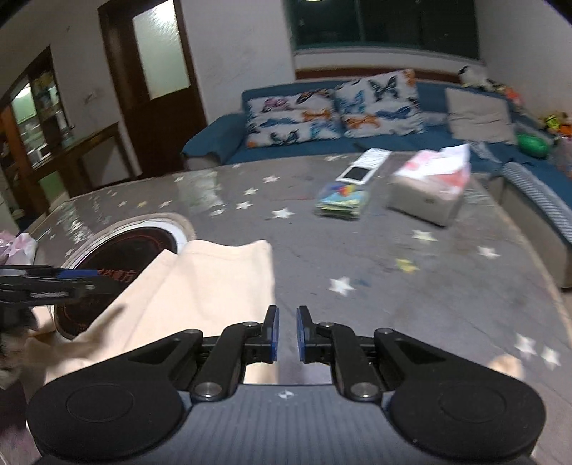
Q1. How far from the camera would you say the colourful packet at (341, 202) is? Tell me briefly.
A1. 34.4 cm, roughly.

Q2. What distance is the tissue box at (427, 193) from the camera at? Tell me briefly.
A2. Estimated at 29.2 cm.

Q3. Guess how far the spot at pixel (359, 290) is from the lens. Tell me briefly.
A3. 24.9 cm or so.

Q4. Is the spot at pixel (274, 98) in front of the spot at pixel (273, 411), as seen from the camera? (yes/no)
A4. no

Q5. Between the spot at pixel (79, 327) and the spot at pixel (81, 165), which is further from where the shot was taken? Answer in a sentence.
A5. It's the spot at pixel (81, 165).

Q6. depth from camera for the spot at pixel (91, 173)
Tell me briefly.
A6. Somewhere near 228.9 cm.

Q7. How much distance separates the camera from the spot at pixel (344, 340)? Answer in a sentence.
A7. I'd say 8.3 cm.

